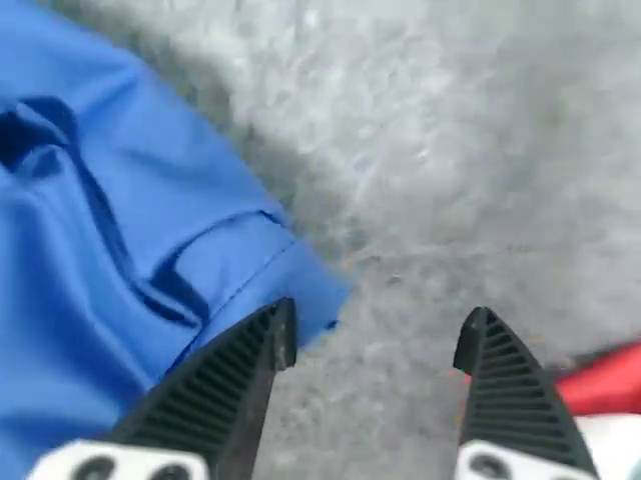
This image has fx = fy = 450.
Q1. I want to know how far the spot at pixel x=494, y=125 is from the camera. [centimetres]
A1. Around 17.0 cm.

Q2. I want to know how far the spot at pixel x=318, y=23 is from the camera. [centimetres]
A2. Around 15.3 cm.

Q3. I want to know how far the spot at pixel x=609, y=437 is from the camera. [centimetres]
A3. Around 17.3 cm.

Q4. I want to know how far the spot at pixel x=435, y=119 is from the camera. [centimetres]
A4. Around 16.7 cm.

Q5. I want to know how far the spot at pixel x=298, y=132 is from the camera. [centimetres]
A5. Around 16.1 cm.

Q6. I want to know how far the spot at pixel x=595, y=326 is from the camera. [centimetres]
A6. Around 19.9 cm.

